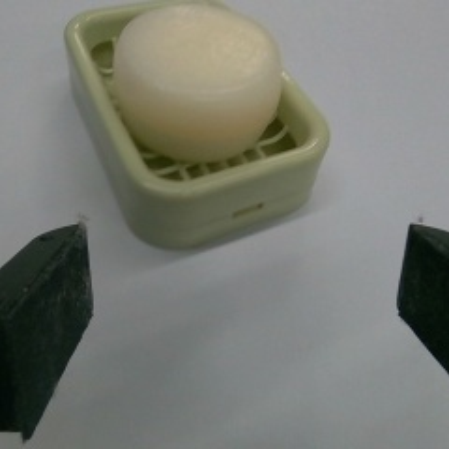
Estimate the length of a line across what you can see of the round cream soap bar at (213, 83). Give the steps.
True size ≈ 6.8 cm
Endpoints: (109, 83), (283, 83)
Size in pixels = 283 − 109 = 174 px
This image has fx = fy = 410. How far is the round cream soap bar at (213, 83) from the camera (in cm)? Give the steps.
Distance = focal length × true size ÷ size in pixels = 410 × 6.8 ÷ 174 = 16.0 cm
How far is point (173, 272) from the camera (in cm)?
15.7
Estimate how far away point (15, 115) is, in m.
0.197
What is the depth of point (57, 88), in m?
0.210
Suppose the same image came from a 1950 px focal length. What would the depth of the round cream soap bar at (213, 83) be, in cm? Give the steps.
Distance = focal length × true size ÷ size in pixels = 1950 × 6.8 ÷ 174 = 76.2 cm
